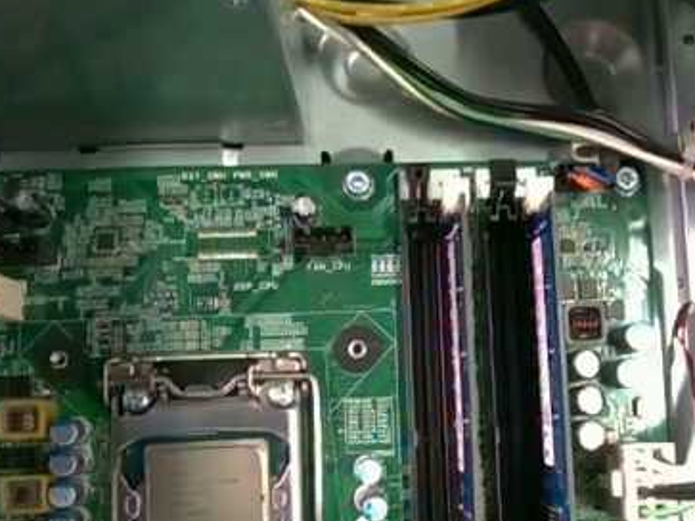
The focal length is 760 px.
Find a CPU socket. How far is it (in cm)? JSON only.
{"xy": [213, 433], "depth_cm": 18.7}
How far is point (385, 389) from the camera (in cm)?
19.7
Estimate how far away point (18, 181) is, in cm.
19.4
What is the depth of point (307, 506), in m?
0.19
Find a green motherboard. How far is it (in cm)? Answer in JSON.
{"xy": [119, 497], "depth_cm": 18.3}
